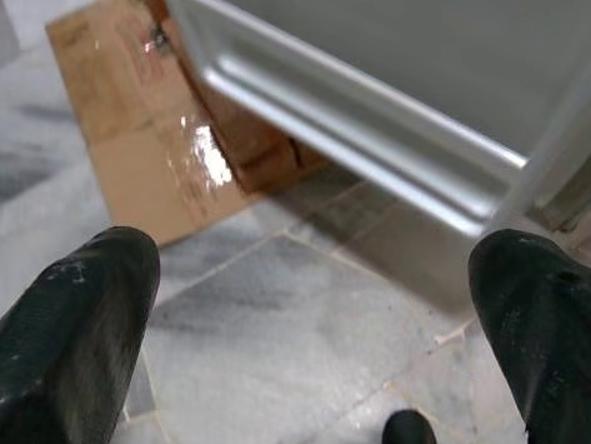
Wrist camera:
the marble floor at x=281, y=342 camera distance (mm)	724
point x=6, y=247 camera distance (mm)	852
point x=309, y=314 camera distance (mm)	734
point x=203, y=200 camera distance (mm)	824
